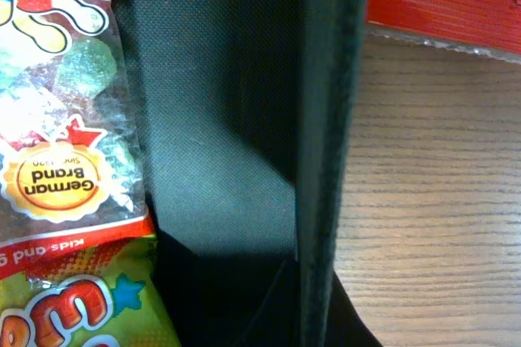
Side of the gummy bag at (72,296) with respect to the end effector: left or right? Left.
